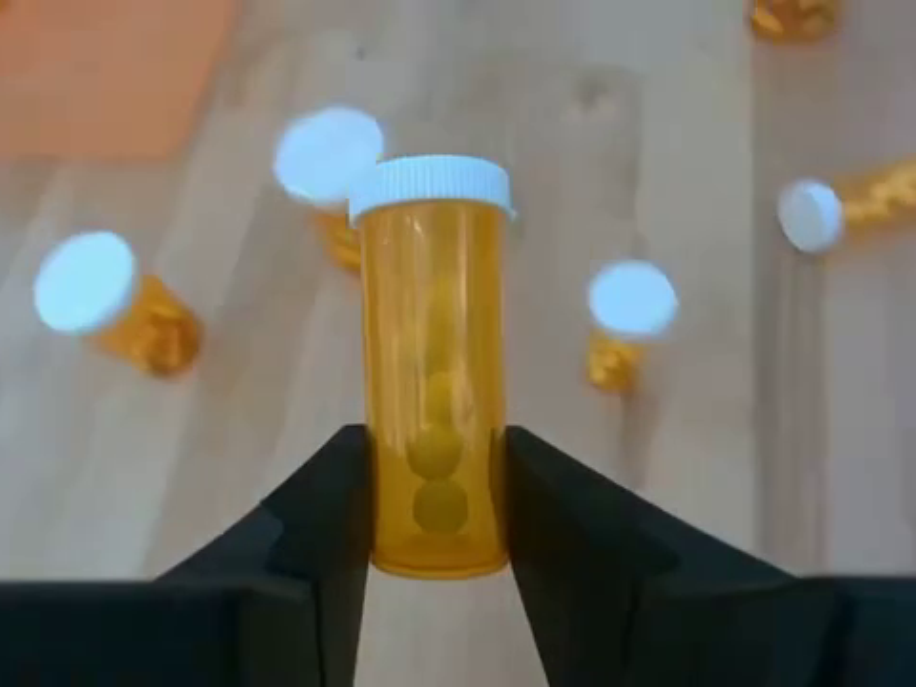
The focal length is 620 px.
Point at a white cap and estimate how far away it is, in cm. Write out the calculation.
Position in the image: (84, 283)
Endpoints: (37, 307), (134, 258)
Size in the image = √((134 − 37)² + (307 − 258)²) = 109 px
True size ≈ 4.4 cm
Depth = focal length × true size ÷ size in the image = 620 × 4.4 ÷ 109 = 25.0 cm
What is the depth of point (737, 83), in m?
0.287
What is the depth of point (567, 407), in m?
0.247
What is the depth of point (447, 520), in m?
0.089
